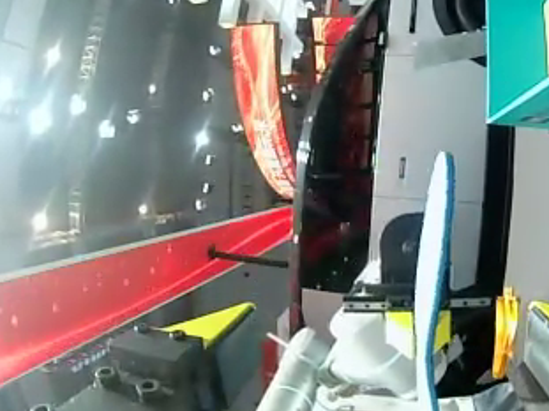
Input: The spot at pixel x=202, y=108 or the spot at pixel x=85, y=179: which one is farther away from the camera?
Output: spot at pixel x=202, y=108
Input: Between the spot at pixel x=165, y=120 and the spot at pixel x=348, y=96, which is at greater depth?
Output: spot at pixel x=165, y=120
Input: So how far is the spot at pixel x=362, y=94 from the spot at pixel x=348, y=96, in m?
Output: 0.11
Input: please estimate depth for the spot at pixel x=293, y=240
In m, please.
Output: 2.92
Input: Is the spot at pixel x=362, y=94 less than 1 m away from where the picture was taken? Answer yes or no.
Output: No.
Input: Please report the distance between the lens and the spot at pixel x=129, y=48. In m, please.
Output: 5.72
Input: What distance separates the spot at pixel x=165, y=120 from the spot at pixel x=129, y=48, in m?
Output: 1.47
